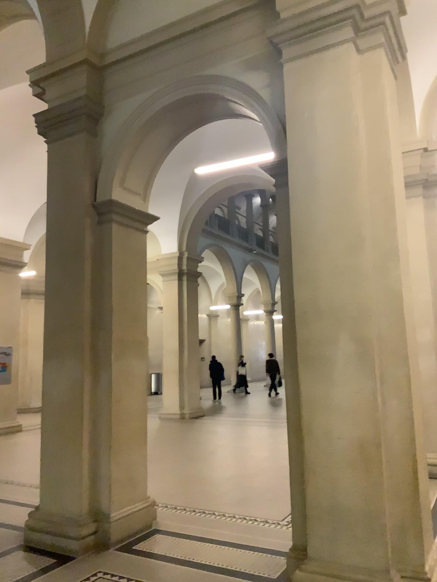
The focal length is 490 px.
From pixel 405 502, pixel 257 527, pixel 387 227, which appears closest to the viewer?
pixel 405 502

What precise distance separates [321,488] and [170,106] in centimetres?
355

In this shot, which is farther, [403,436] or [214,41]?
[214,41]

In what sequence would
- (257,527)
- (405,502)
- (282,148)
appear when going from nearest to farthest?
(405,502)
(282,148)
(257,527)

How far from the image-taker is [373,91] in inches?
143

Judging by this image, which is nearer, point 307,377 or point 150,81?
point 307,377

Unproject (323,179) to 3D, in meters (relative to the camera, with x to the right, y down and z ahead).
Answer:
(0.77, -0.77, 3.54)

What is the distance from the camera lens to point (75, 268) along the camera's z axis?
4.78 meters

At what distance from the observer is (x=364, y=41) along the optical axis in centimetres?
361

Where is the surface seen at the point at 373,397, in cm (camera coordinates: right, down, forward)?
(103, 75, 320)

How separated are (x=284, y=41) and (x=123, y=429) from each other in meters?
3.68

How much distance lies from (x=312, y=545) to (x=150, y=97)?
4.01m

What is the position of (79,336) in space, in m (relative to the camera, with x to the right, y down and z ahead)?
(-1.33, 0.50, 4.67)

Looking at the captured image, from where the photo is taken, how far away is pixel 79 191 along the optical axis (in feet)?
15.9

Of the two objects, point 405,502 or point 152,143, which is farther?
point 152,143

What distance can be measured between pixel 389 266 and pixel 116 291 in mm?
2643

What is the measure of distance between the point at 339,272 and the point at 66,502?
3.18 m

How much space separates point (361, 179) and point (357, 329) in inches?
43.2

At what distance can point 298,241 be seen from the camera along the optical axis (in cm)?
359

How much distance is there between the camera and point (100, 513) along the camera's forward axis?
14.2 ft

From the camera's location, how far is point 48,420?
467 centimetres

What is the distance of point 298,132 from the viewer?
3.68 m

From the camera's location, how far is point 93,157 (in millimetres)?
4906
